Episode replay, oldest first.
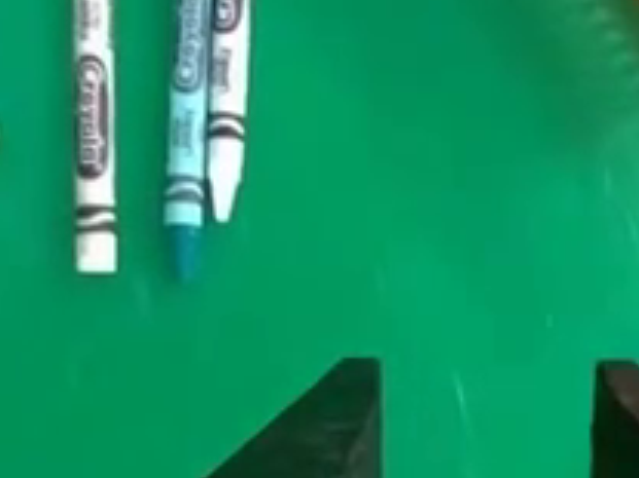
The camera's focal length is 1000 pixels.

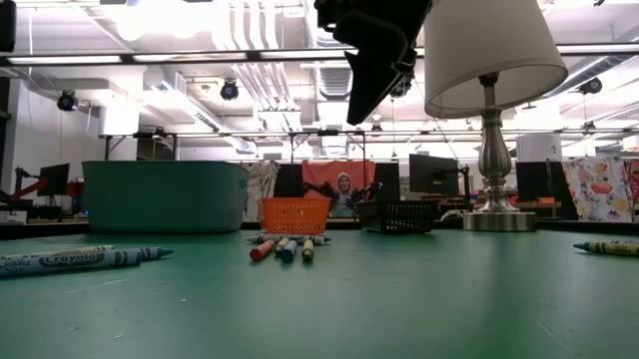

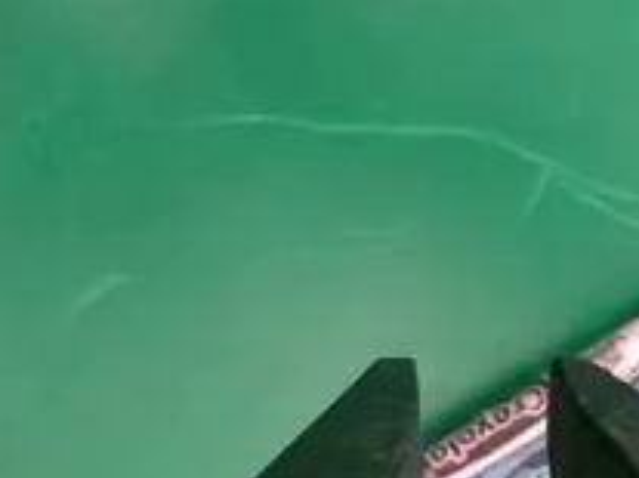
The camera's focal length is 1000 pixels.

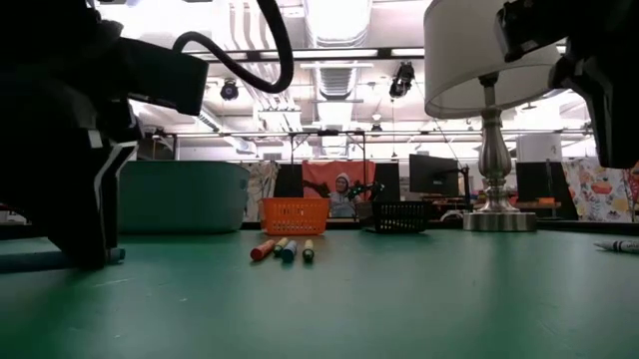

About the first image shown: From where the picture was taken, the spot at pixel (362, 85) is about 25.9 centimetres away.
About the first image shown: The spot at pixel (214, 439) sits 23.7 centimetres from the camera.
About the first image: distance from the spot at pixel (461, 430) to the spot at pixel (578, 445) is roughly 3.4 centimetres
